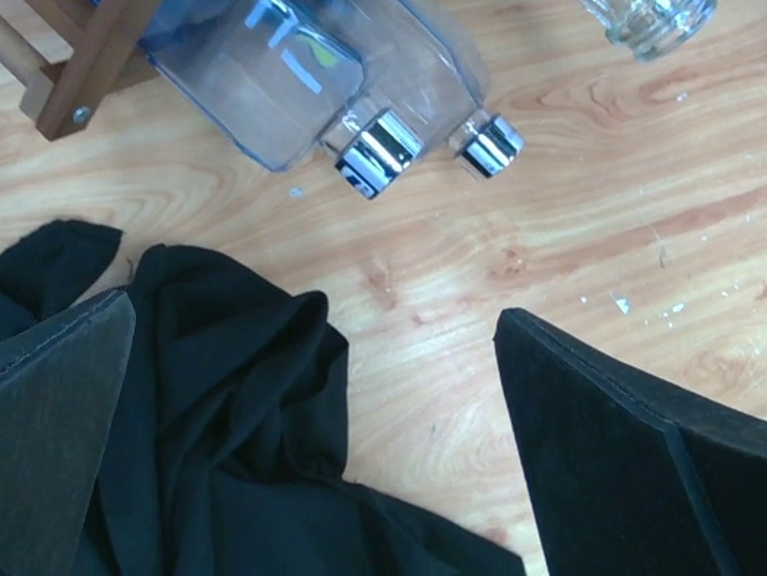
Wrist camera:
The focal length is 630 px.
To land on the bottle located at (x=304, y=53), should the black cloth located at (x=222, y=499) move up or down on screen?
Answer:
up
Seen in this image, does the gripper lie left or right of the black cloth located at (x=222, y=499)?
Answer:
right
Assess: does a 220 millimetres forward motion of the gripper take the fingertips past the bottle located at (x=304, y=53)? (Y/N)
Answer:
Y
